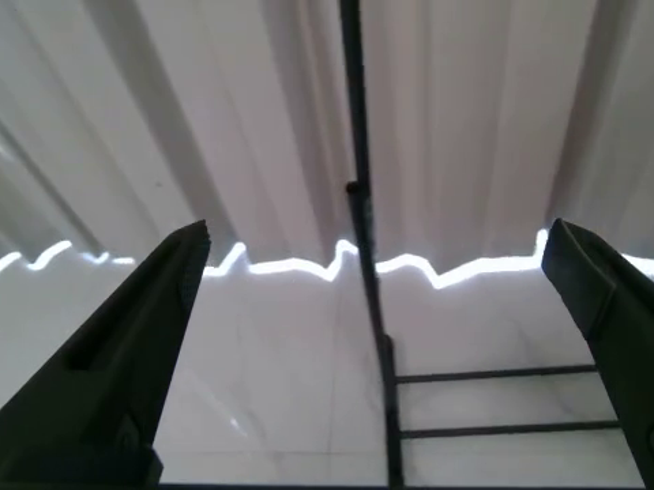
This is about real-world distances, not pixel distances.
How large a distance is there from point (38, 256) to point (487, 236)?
1.421 m

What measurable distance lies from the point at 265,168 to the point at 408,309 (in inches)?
21.14

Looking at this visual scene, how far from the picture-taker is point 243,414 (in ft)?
3.590

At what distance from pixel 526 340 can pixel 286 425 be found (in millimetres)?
639

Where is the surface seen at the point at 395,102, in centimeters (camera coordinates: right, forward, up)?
(15.1, 95.7, 31.0)

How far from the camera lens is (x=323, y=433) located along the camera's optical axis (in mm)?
1040

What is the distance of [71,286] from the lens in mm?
1395

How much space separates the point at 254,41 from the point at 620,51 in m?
0.720

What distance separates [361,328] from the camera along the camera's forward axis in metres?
1.193

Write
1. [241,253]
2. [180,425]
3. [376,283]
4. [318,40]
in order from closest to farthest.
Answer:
1. [376,283]
2. [318,40]
3. [180,425]
4. [241,253]

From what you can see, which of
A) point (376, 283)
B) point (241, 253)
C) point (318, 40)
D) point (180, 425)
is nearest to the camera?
point (376, 283)

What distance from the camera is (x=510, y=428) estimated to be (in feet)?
3.266

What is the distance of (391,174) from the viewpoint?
1.104 m

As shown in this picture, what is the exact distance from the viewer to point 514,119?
3.175 ft

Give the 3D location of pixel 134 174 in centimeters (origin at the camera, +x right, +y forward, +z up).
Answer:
(-48.5, 113.1, 17.8)

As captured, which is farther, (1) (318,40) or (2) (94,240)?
(2) (94,240)

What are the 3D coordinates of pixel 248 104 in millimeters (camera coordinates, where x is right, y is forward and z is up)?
(-169, 969, 307)

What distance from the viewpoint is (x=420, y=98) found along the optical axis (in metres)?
0.944

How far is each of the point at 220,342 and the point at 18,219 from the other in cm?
76.1

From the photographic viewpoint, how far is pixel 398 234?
4.116ft

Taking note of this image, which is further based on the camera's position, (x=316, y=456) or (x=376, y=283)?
(x=316, y=456)

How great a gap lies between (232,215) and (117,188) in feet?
0.989

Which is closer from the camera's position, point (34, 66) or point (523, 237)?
point (34, 66)
